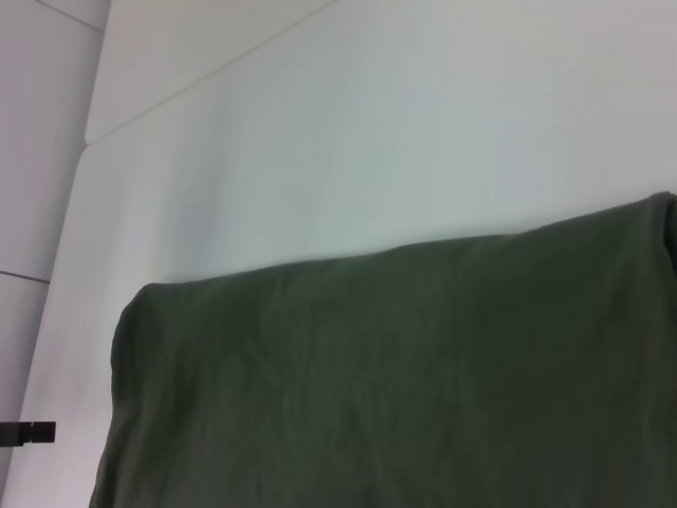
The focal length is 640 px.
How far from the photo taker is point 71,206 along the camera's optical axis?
3.010 feet

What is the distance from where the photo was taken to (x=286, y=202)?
1.663 feet

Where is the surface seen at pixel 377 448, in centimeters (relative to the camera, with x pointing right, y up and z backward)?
(1.8, -11.0, -36.6)

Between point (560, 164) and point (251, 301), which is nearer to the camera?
point (560, 164)

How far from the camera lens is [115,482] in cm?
57.1

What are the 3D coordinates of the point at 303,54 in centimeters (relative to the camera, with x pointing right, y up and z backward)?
(-3.6, 17.0, -54.4)

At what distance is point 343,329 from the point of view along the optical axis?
413 mm

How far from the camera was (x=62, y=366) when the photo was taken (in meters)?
0.79

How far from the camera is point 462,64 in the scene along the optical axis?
40.1 cm

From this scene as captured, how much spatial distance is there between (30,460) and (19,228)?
1.049 ft

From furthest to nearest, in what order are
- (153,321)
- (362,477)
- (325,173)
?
(153,321) > (325,173) > (362,477)

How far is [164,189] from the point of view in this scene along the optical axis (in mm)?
690

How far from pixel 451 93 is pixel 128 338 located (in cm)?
38.2

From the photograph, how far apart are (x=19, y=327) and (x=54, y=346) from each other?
4.13 inches

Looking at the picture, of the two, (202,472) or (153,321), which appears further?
(153,321)

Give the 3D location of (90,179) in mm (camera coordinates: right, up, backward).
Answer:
(-349, 104, -885)

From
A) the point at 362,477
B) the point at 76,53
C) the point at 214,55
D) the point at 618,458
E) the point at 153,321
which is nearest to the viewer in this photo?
the point at 618,458

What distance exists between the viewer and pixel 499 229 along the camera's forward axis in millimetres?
347

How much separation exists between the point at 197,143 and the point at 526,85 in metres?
0.39

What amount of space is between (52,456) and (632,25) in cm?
72.8

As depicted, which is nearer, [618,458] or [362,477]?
[618,458]

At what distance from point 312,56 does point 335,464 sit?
32.4 centimetres

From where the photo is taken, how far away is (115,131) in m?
0.85
